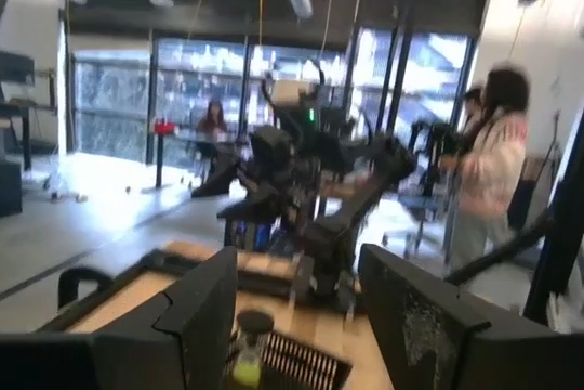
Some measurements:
How far does the hand have to reach forward to get level with the black tray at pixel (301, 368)?
[A] 6.5 inches [B] 10.3 inches
Answer:
B
To grab the small hourglass, do I steer left or right?
[A] right [B] left
Answer:
B
How far away along the pointing direction is the small hourglass from the gripper fingertips?
[A] 17.2 inches [B] 5.5 inches [C] 30.3 inches [D] 9.8 inches
Answer:
D
